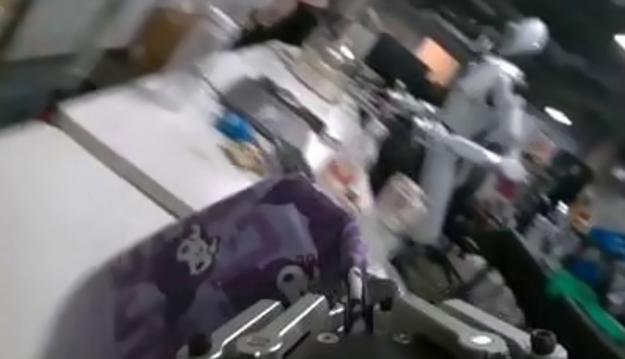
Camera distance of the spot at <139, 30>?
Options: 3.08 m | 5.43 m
3.08 m
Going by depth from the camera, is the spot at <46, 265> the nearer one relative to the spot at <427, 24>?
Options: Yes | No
Yes
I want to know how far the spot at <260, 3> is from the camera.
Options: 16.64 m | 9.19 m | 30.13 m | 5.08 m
5.08 m
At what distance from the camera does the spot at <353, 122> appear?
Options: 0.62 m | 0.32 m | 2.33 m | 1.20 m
2.33 m
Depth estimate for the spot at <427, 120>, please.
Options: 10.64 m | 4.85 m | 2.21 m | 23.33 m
2.21 m
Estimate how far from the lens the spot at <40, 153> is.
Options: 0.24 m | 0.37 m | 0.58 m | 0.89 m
0.58 m
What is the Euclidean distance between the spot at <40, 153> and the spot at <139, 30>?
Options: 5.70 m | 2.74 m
2.74 m
